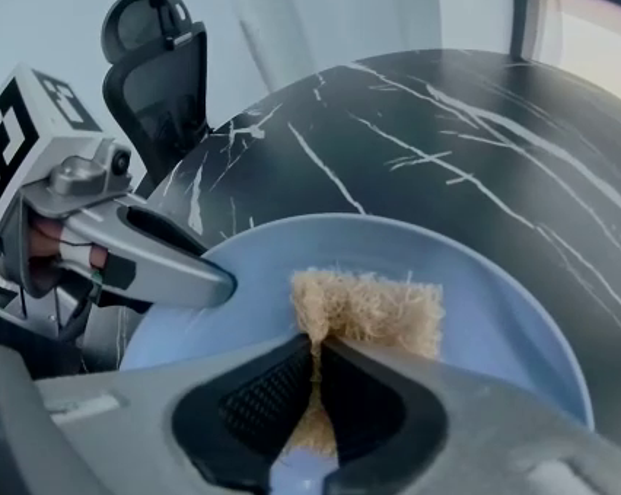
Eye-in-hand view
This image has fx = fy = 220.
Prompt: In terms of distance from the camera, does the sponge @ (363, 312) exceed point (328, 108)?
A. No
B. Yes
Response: A

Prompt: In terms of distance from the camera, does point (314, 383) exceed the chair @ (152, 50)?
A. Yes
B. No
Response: B

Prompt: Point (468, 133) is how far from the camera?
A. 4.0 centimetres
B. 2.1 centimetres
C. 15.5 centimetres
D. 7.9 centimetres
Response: C

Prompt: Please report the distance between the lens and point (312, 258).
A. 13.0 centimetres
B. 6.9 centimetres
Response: A

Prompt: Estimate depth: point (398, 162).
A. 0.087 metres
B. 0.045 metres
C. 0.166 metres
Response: C

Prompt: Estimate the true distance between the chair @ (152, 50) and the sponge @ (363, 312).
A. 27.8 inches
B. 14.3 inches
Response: A

